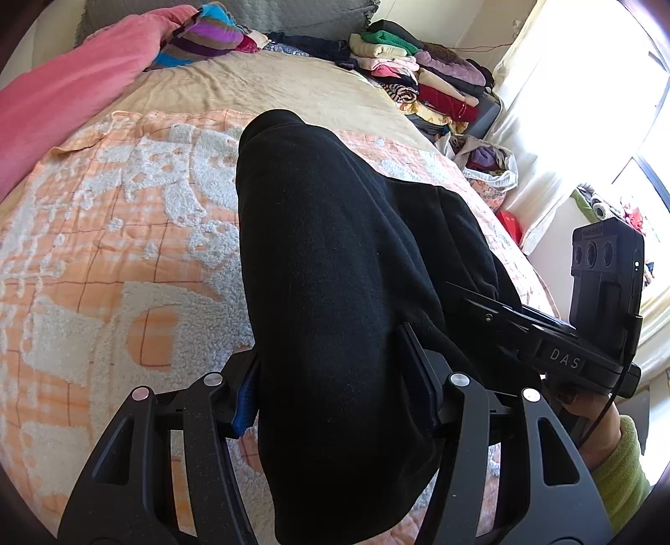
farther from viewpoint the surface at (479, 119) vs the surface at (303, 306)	surface at (479, 119)
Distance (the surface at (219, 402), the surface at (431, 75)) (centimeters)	177.0
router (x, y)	Can't see any router
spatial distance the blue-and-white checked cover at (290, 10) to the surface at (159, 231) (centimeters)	No blue-and-white checked cover in this image
